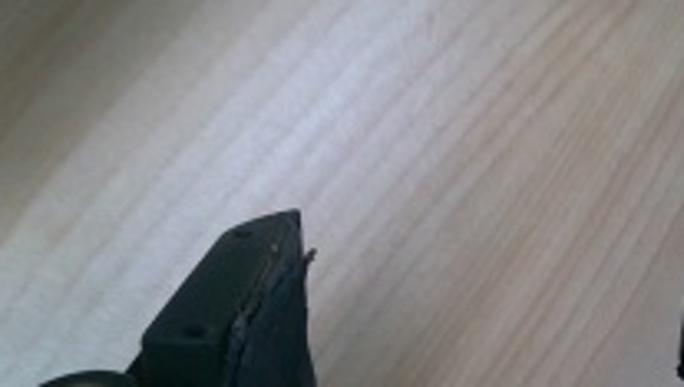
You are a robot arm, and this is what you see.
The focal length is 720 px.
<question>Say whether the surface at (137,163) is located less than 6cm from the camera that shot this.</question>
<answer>no</answer>
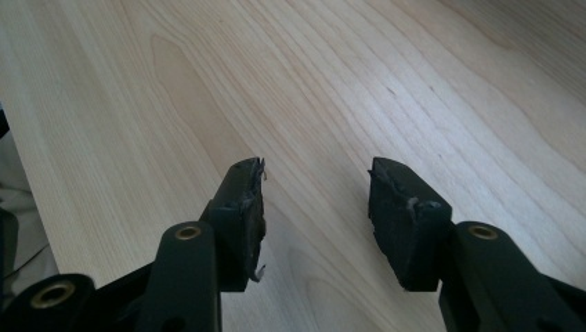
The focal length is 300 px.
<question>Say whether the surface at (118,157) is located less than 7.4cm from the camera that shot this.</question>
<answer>no</answer>
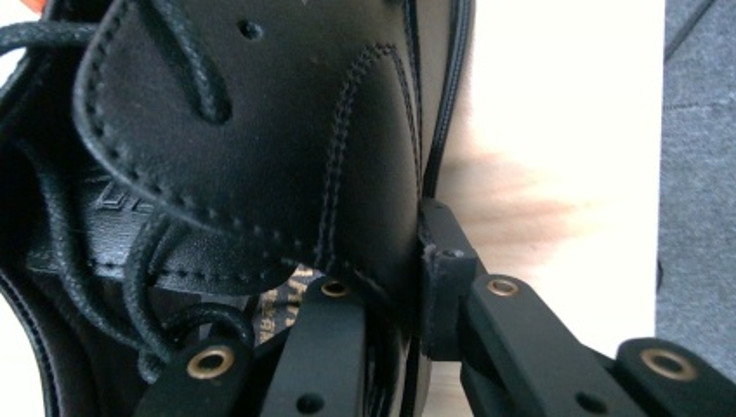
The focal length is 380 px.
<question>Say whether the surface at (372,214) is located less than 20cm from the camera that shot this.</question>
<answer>yes</answer>
